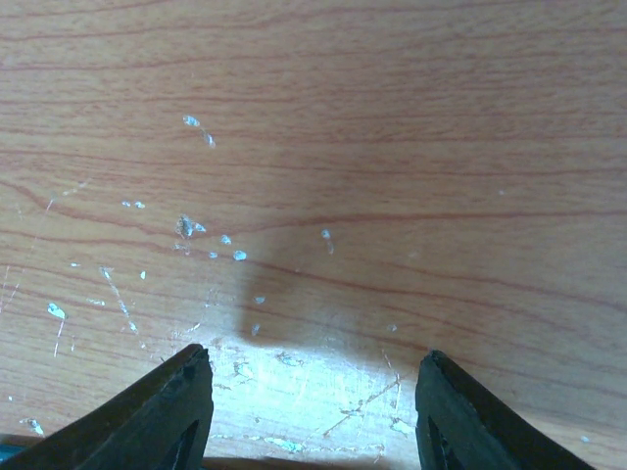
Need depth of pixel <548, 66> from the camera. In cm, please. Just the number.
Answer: 7.8
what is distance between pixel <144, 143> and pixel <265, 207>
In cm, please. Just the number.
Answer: 3.7
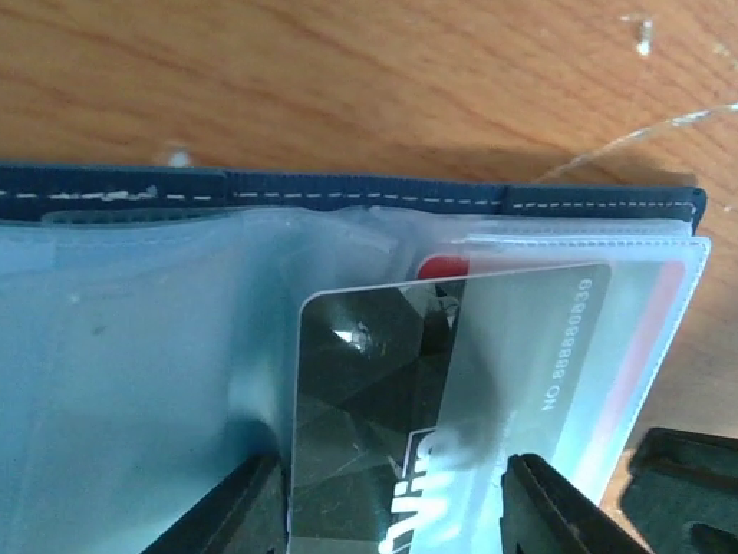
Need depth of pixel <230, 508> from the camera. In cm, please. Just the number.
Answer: 7.3
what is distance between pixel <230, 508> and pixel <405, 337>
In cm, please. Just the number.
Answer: 3.3
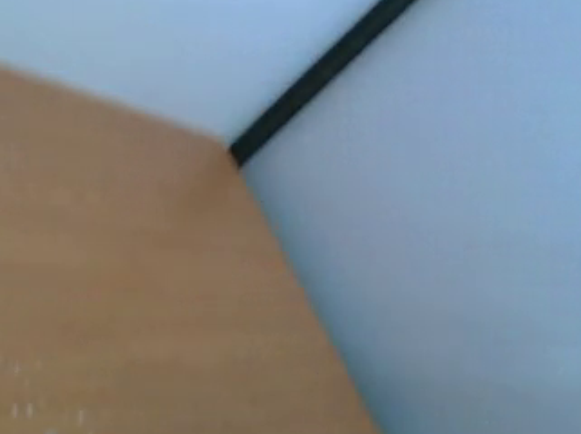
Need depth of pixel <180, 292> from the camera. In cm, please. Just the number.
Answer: 76.0
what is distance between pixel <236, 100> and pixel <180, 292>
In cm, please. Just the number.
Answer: 38.2
